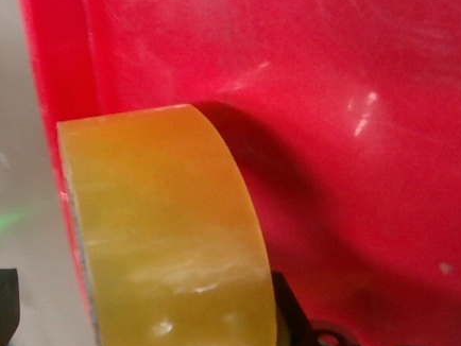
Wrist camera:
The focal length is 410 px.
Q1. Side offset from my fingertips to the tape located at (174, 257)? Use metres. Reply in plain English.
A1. Just about 0.011 meters right.

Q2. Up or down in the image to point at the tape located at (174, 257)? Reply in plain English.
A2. I'd say up.

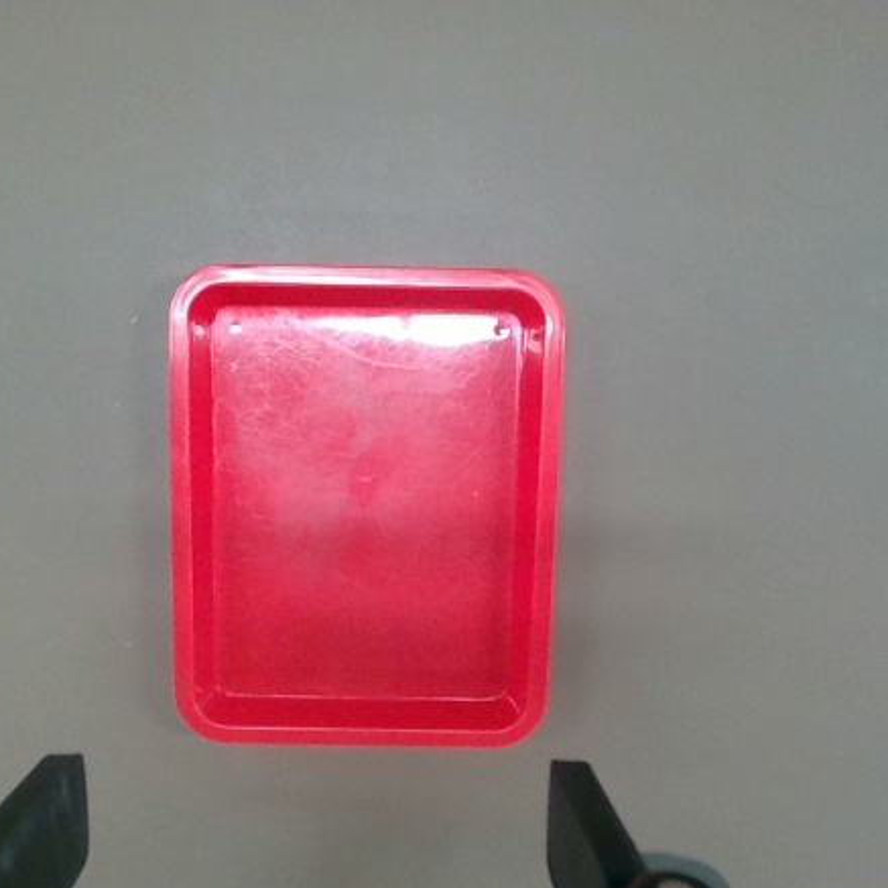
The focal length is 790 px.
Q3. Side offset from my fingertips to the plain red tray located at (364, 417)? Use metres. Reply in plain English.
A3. Just about 0.006 meters right.

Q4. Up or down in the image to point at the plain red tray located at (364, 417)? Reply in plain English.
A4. I'd say up.

